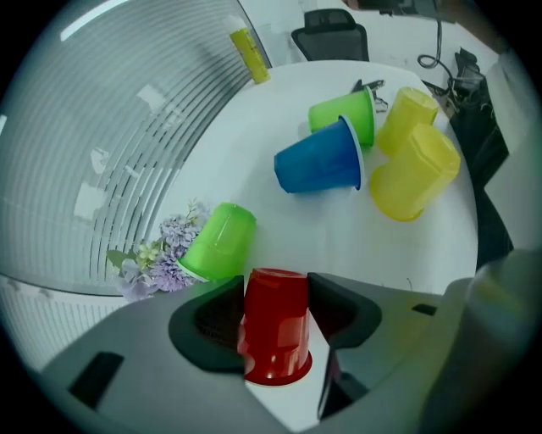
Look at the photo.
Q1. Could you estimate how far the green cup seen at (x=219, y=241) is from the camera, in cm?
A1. I'd estimate 10.8 cm.

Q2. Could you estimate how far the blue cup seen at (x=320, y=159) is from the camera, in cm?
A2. I'd estimate 9.6 cm.

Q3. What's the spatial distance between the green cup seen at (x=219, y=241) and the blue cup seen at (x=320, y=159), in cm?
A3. Approximately 11.0 cm.

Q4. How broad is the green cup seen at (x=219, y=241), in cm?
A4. About 5.3 cm.

